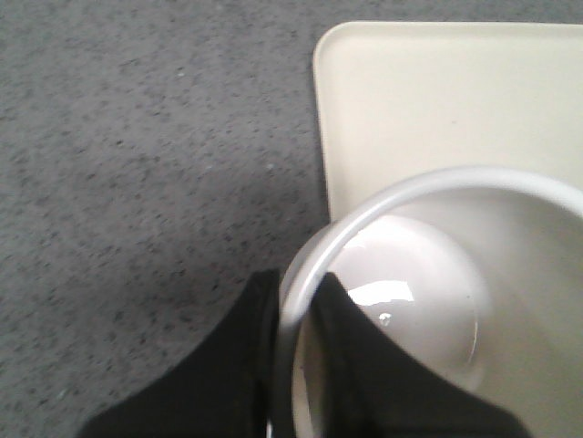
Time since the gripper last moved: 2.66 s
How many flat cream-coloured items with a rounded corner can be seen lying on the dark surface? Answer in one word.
One
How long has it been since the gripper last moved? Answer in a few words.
2.66 seconds
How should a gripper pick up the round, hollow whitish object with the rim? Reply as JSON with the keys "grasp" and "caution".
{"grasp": "pinch the rim with one jaw inside and one outside", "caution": "close gently and keep it level while lifting"}
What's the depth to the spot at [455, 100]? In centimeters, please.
32.1 centimetres
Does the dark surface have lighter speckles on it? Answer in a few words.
Yes, it's speckled.
